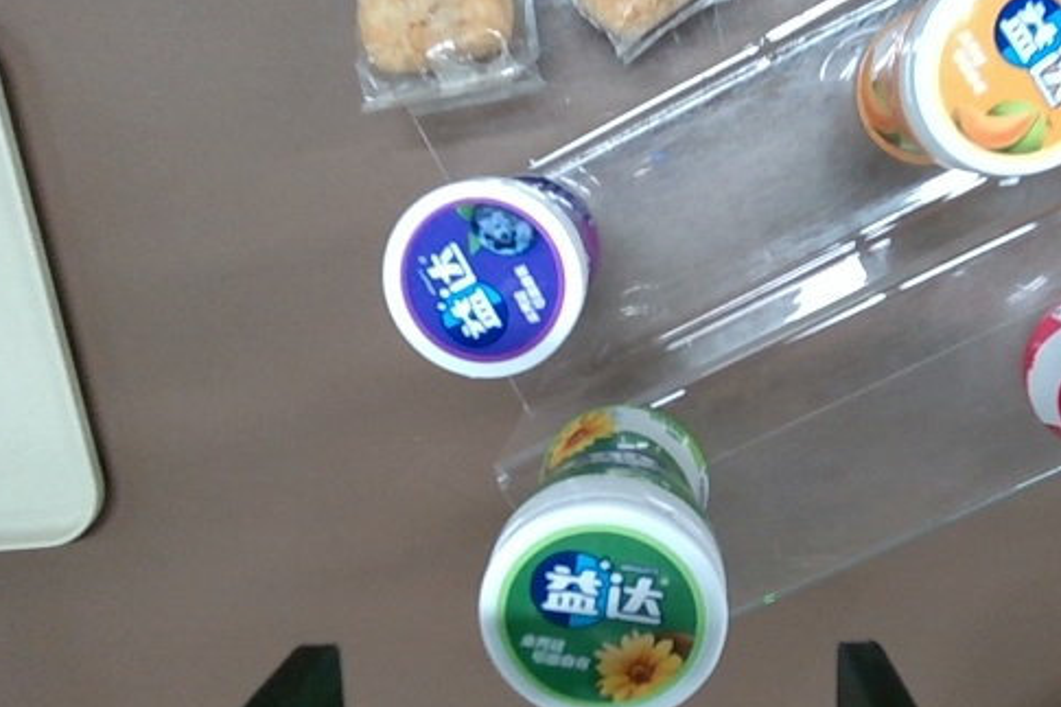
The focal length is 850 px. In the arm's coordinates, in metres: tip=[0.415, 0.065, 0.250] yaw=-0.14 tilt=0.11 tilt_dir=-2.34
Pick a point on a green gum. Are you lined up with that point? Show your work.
Green gum: at (600, 598)
Spot straight below the gripper: (613, 584)
Error right in the picture ≈ -0.003 m
Error up in the picture ≈ -0.003 m
Picture right, in the arm's axes = (cos(yaw), sin(yaw)) = (cos(-0.14), sin(-0.14)) = (0.990, -0.140)
Picture up, in the arm's axes = (-sin(yaw), cos(yaw)) = (0.140, 0.990)
Move = error right × picture right + error up × picture up = -0.003 × (0.990, -0.140) + (-0.003) × (0.140, 0.990) = (-0.003, -0.003) m
New position = tip + move = (0.415, 0.065) + (-0.003, -0.003) = (0.412, 0.062) m
Length of the move = √((-0.003)² + (-0.003)²) = 0.004 m
Lined up (within 0.02 m)? 0.004 < 0.02, so yes
